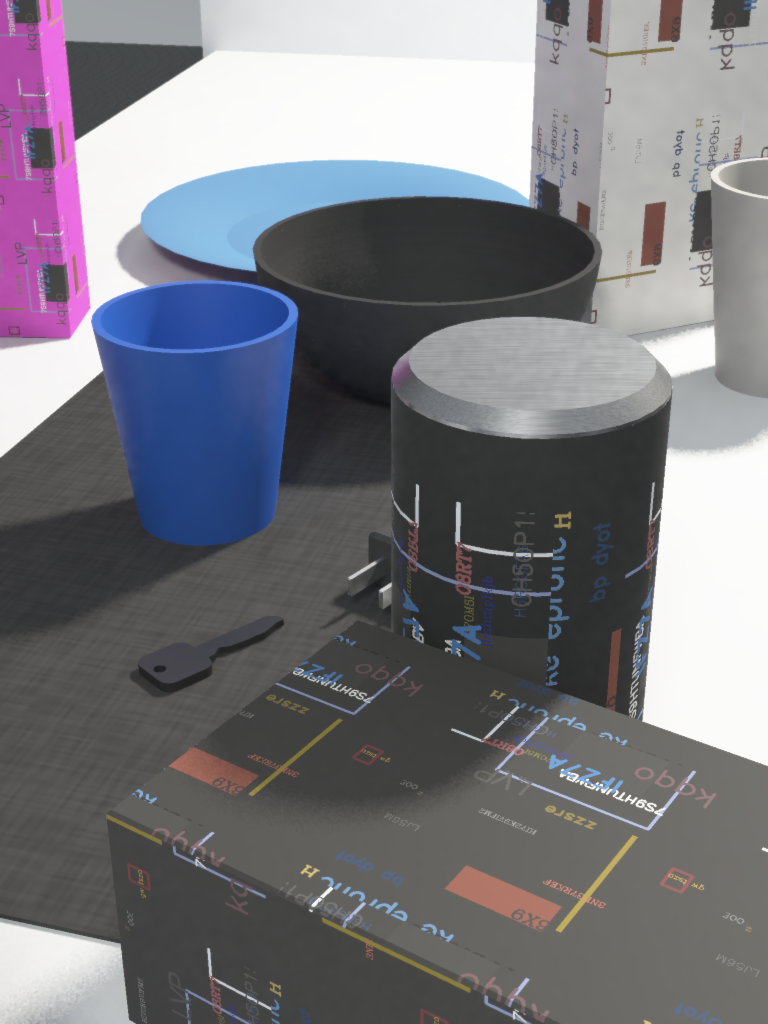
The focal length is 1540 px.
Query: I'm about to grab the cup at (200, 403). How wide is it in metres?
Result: Roughly 0.058 m.
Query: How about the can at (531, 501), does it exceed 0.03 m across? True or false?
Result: True
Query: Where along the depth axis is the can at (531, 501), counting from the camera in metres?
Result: 0.343 m.
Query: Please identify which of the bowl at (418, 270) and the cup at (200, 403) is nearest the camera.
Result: The cup sits closer.
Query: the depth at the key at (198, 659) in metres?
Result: About 0.466 m.
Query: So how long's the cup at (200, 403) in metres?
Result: Roughly 0.095 m at its longest.
